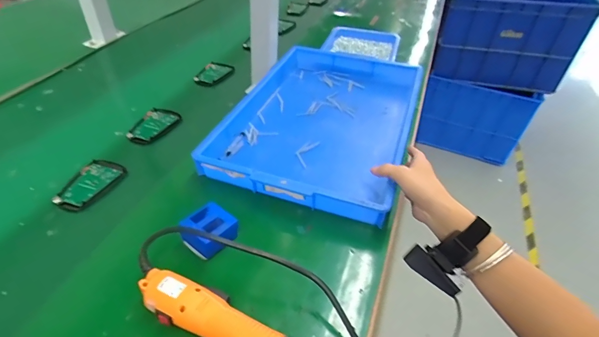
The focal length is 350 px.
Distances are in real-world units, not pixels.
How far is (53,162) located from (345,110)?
1.627 ft

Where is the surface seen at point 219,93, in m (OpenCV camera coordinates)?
(-0.167, -0.159, 0.739)

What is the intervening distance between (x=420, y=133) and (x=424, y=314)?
967 mm

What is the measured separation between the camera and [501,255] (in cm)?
38.6

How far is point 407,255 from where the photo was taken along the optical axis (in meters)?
0.448

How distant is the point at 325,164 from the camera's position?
1.822 ft

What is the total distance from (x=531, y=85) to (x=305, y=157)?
4.890ft

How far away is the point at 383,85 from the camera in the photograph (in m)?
0.728

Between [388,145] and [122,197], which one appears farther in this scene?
[388,145]

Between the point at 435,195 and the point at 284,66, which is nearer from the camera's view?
the point at 435,195

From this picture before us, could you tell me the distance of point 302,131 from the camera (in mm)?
614

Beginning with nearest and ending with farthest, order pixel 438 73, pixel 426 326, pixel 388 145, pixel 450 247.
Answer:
pixel 450 247, pixel 388 145, pixel 426 326, pixel 438 73

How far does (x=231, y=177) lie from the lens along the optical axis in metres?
0.510

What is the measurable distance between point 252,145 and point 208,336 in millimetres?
313

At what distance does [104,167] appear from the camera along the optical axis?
53.8 cm

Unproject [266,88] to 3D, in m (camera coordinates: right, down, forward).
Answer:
(-0.065, -0.159, 0.692)

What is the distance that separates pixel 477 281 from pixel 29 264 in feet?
1.736

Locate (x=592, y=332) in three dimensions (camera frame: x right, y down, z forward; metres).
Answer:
(0.288, 0.162, 0.345)

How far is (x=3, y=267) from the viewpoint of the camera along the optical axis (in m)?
0.419

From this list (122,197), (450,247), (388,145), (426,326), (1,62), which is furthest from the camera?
(426,326)

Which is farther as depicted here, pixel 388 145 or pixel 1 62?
pixel 1 62

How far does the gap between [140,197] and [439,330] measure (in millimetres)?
942

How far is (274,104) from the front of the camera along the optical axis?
2.230 ft
